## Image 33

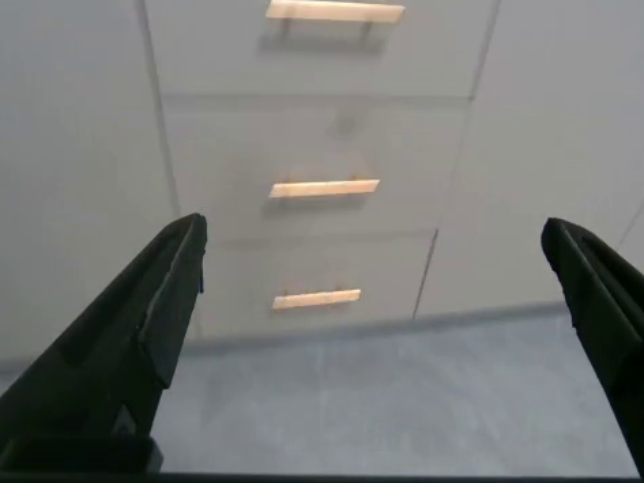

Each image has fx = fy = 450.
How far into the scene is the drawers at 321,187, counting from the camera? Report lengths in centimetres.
67.8
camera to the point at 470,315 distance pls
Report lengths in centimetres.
102.1
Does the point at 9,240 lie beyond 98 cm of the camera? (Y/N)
N
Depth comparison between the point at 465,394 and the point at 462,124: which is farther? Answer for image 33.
point at 465,394
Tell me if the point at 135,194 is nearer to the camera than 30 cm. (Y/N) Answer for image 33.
N
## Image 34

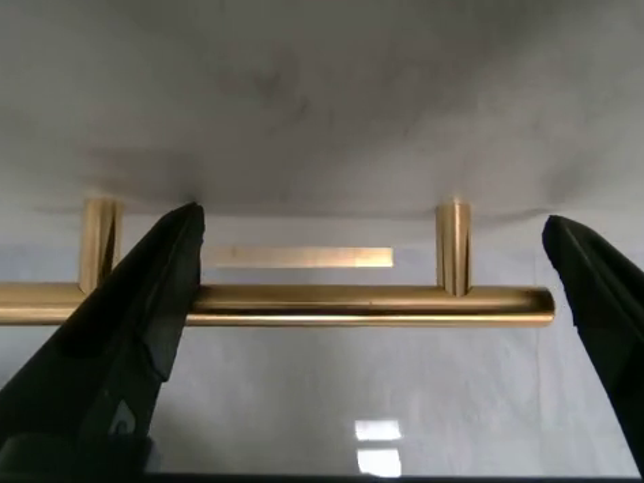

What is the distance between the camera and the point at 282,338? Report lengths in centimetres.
53.0
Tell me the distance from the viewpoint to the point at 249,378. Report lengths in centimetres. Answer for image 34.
52.2
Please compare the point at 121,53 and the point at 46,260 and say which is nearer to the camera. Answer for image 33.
point at 121,53
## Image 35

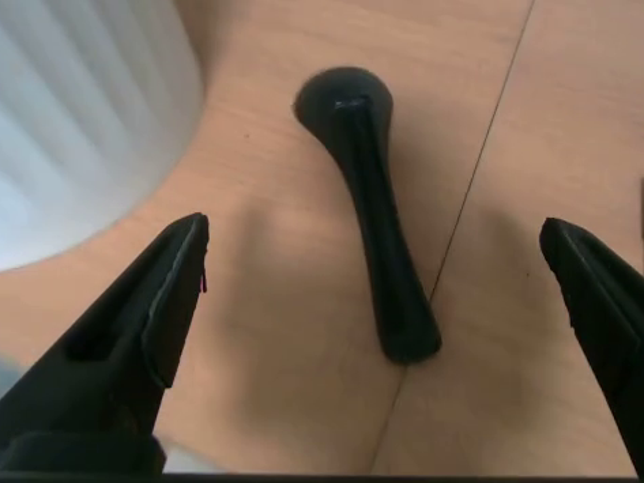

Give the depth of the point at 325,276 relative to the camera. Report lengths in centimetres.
19.8
